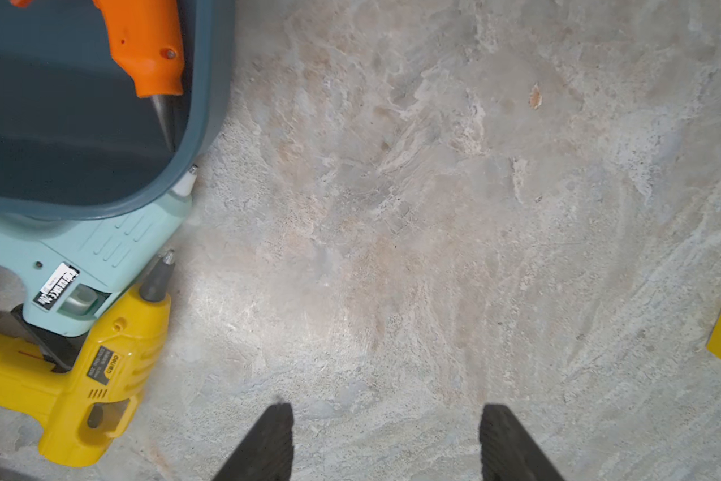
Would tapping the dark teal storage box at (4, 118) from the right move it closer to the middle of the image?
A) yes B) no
B
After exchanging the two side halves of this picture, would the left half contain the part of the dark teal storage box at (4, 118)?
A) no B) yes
A
